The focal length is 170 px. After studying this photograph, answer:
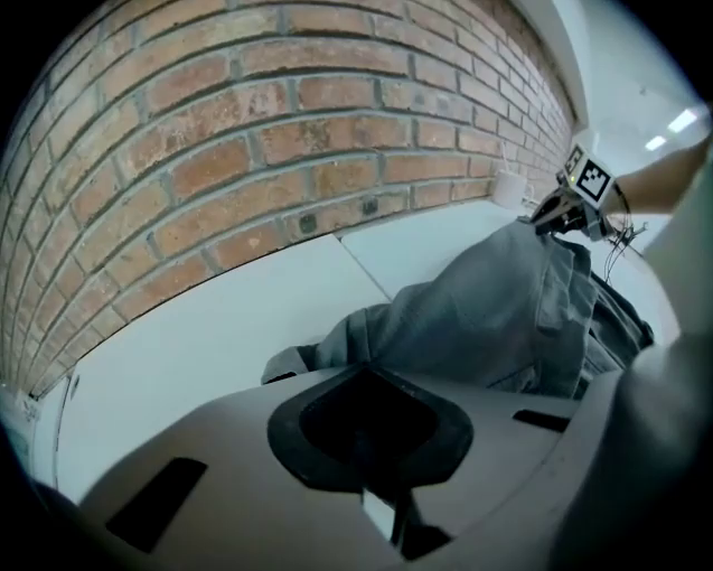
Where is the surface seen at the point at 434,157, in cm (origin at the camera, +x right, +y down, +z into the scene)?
(14.9, -24.6, 25.7)

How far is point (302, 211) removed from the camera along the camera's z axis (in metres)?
0.230

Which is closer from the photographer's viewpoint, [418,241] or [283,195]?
[283,195]

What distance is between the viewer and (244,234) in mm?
211

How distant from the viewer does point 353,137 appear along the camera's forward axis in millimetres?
191

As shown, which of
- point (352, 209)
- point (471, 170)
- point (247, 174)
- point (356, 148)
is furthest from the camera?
point (471, 170)

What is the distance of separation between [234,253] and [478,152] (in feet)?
1.802

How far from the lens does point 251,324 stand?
0.160 m

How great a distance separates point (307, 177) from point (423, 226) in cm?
20.8

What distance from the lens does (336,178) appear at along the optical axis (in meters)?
0.221

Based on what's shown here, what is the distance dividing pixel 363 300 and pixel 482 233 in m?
0.265

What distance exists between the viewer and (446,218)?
30.0cm

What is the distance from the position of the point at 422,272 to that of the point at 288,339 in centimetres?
16.7

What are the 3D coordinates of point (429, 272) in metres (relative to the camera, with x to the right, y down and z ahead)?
(0.090, -0.016, 0.197)

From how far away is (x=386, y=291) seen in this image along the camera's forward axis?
0.180 m

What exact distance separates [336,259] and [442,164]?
11.58 inches

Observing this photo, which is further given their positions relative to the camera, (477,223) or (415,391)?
(477,223)

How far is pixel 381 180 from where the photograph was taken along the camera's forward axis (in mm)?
250

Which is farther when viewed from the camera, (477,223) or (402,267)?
(477,223)

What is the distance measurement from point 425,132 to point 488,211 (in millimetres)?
247

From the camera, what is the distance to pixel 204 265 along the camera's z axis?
0.204 meters

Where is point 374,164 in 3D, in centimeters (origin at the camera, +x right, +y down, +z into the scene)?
(2.7, -19.1, 22.8)

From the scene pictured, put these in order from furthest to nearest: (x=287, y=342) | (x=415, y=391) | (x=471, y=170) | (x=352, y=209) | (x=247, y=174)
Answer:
1. (x=471, y=170)
2. (x=352, y=209)
3. (x=247, y=174)
4. (x=287, y=342)
5. (x=415, y=391)
